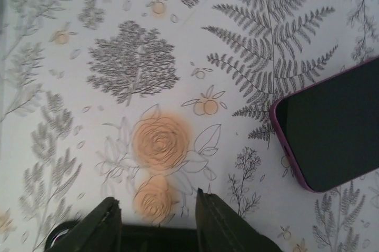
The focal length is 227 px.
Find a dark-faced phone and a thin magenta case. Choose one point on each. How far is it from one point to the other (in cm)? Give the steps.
Dark-faced phone: at (339, 130), depth ≈ 15.7 cm
Thin magenta case: at (275, 111), depth ≈ 15.6 cm
Gap across the image ≈ 4.7 cm
Depth gap = 15.7 - 15.6 = 0.1 cm
Distance = √(gap across the image² + depth gap²) = √(4.7² + 0.1²) = 4.7 cm
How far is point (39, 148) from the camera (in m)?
0.152
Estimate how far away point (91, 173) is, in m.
0.153
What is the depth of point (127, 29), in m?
0.161
